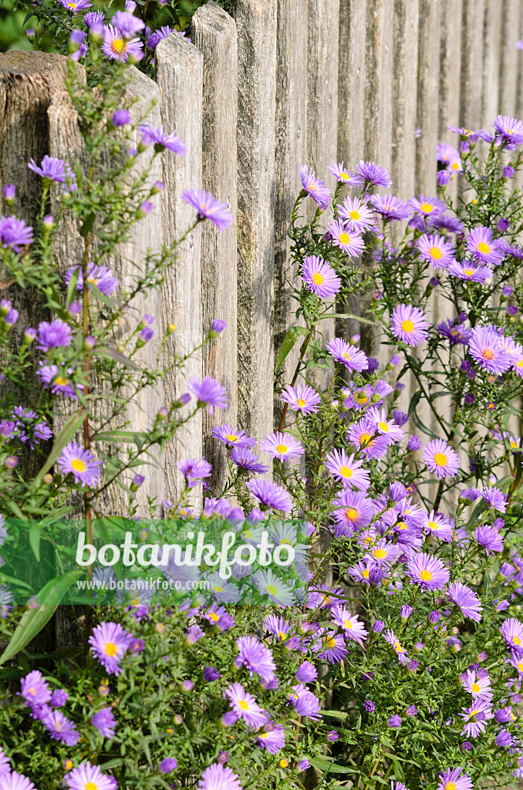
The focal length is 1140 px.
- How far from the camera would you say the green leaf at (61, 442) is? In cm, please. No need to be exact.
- 86 centimeters
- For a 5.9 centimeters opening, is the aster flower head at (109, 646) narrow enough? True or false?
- True
